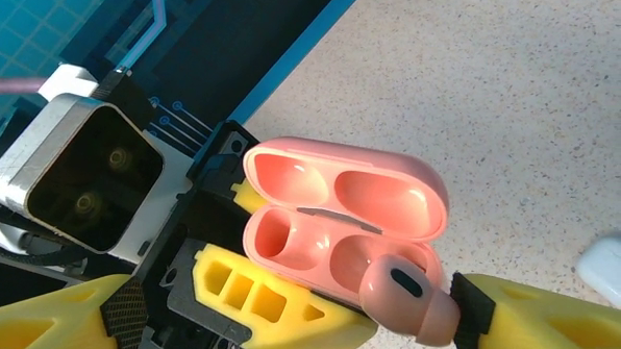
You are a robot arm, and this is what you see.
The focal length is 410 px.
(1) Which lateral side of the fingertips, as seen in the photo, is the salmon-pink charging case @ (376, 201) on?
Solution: right
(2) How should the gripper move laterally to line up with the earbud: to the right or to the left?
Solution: right
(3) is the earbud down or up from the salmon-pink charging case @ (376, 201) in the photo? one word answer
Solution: down
